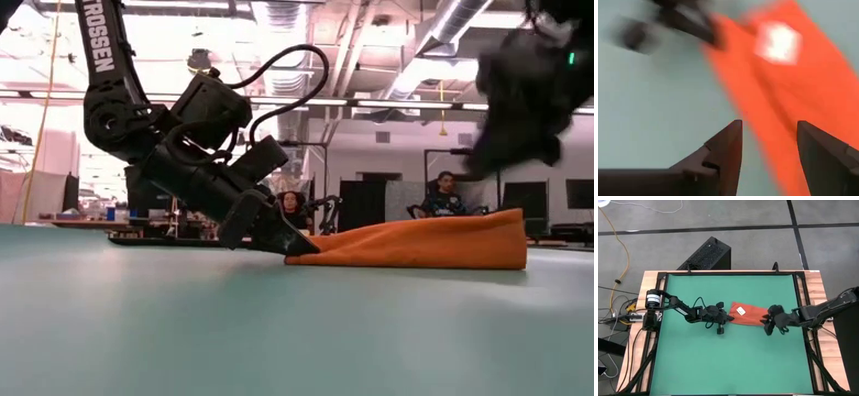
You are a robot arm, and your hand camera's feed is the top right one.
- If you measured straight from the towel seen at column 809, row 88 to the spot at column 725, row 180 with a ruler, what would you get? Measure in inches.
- 8 in
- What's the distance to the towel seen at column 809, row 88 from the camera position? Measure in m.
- 0.24 m
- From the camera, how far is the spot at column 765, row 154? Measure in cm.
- 23 cm
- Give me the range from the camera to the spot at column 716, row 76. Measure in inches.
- 12 in
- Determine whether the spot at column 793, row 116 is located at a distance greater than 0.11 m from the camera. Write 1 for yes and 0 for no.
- 1
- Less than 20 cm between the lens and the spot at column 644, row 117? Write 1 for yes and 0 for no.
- 0
